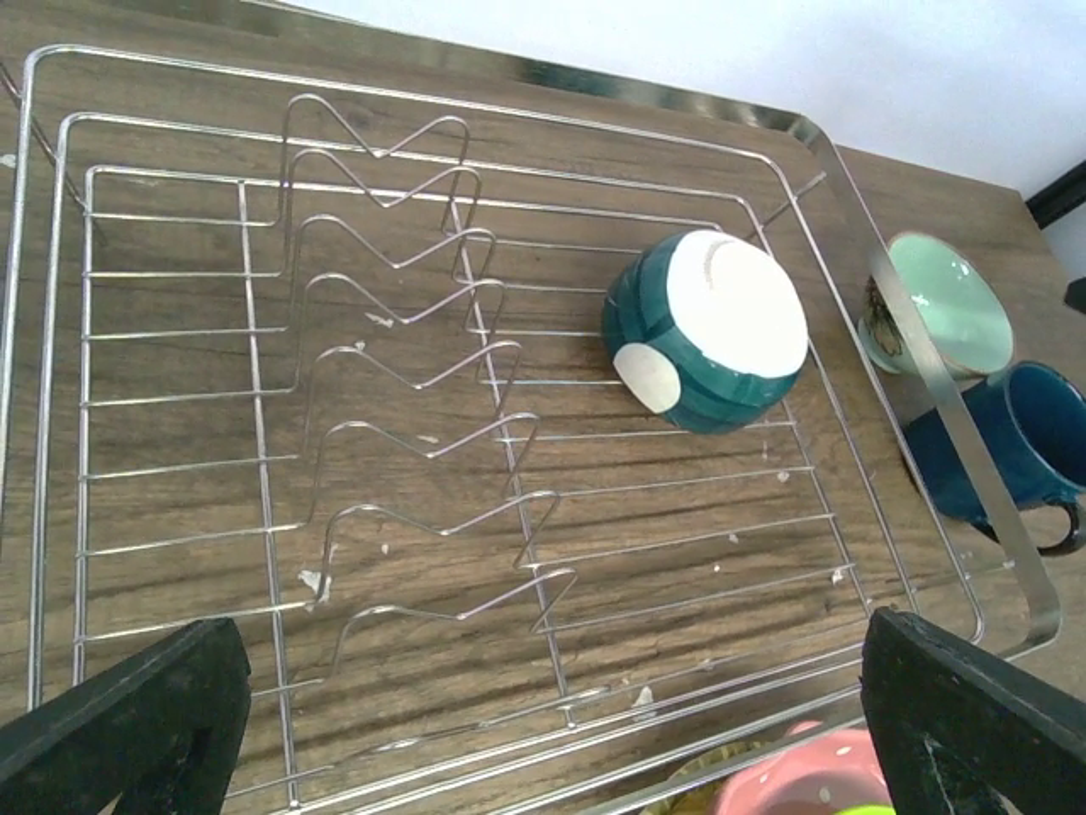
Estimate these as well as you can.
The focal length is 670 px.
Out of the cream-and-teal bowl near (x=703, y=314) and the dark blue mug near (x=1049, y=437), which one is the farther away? The dark blue mug
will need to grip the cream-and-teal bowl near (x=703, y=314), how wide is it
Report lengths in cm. 10.4 cm
